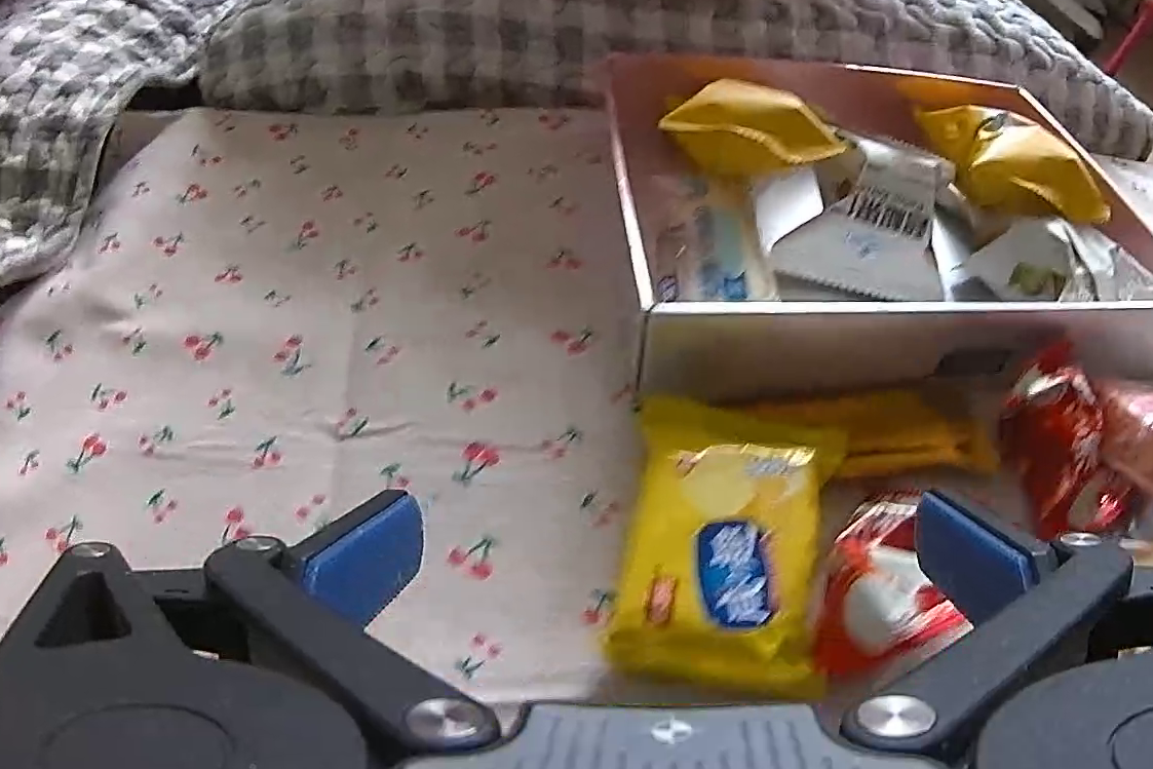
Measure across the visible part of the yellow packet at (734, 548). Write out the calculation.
Real size ~ 5.4 cm
Opposite edges: (629, 532), (817, 562)
Size in the image = sqrt((817 - 629)**2 + (562 - 532)**2) = 190 px
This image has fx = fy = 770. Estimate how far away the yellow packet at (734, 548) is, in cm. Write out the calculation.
Depth = focal length * real size / size in the image = 770 * 5.4 / 190 = 21.9 cm
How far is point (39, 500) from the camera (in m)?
0.201
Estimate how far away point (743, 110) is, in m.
0.302
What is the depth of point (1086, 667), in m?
0.061
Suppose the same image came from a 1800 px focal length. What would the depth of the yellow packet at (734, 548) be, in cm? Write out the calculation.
Depth = focal length * real size / size in the image = 1800 * 5.4 / 190 = 51.2 cm
